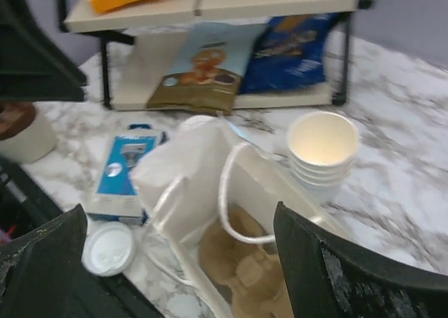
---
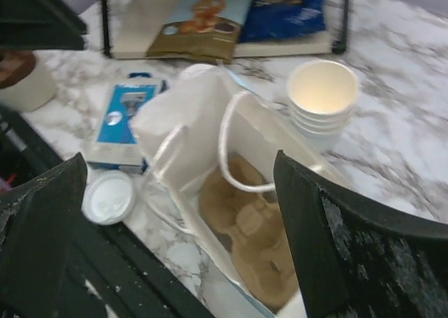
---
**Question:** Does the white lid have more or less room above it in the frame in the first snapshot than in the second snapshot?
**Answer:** more

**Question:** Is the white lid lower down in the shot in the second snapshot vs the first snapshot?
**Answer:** no

